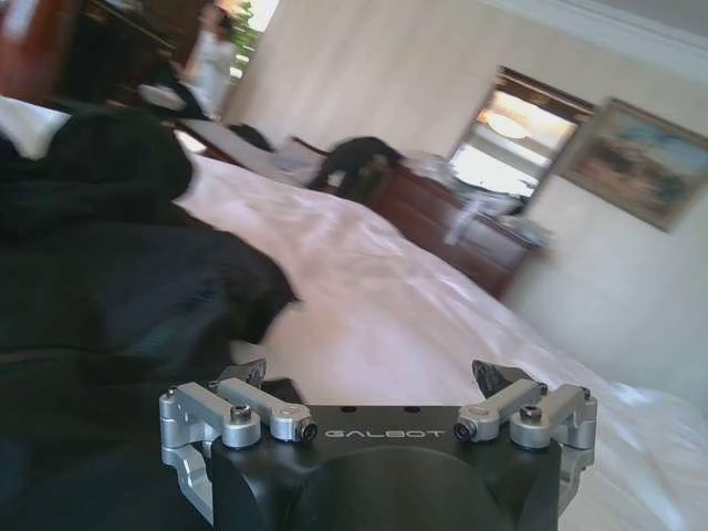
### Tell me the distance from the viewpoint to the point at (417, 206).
311.6 cm

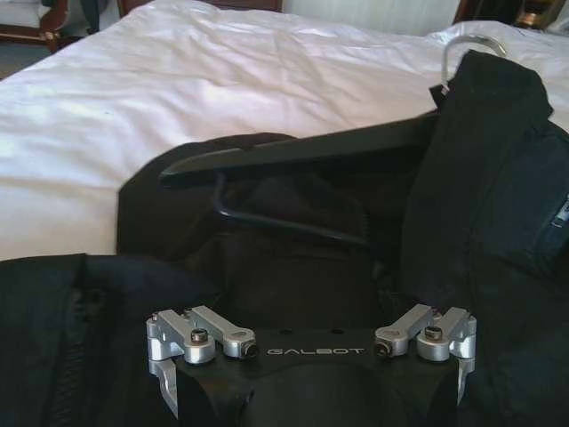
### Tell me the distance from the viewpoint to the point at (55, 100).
43.1 cm

